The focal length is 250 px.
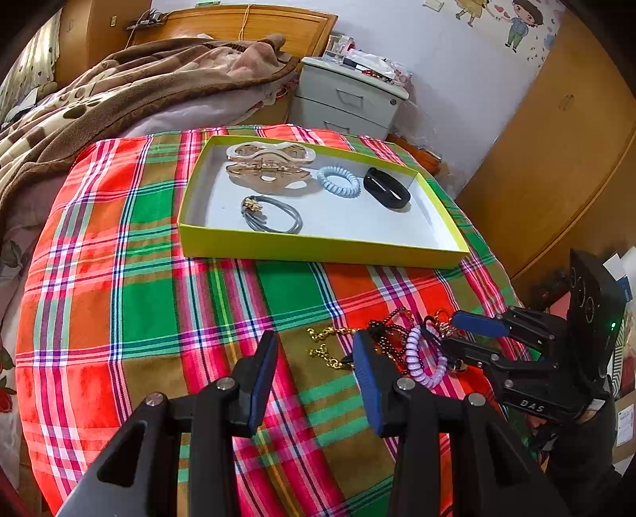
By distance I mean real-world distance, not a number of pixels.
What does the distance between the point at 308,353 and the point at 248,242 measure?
0.087 m

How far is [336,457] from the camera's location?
0.122 metres

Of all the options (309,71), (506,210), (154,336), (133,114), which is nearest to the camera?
(154,336)

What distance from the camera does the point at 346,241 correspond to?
181 millimetres

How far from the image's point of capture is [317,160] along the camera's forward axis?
276 mm

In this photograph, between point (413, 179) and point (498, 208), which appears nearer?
point (413, 179)

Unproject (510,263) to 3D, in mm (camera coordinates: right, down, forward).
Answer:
(743, -39, 704)

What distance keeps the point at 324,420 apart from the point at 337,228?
0.550ft

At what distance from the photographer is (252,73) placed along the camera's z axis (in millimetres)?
547

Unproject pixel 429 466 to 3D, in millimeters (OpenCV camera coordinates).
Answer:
(29, 48, 42)

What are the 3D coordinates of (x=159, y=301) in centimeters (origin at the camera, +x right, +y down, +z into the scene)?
(-10.9, 2.0, 14.7)

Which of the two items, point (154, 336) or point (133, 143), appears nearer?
point (154, 336)

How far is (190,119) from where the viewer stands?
409 millimetres

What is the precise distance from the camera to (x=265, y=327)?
0.161 meters

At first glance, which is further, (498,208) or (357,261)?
(498,208)

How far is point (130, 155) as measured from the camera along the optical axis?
0.212 meters

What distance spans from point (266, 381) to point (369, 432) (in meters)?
0.098

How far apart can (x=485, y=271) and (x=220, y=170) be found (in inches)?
14.33

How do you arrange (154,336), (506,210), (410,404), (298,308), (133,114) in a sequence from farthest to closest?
(506,210), (133,114), (298,308), (154,336), (410,404)

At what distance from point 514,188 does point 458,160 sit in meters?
0.482

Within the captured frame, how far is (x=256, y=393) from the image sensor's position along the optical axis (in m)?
0.076

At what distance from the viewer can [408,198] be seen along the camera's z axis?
0.286m

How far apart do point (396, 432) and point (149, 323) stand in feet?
0.512
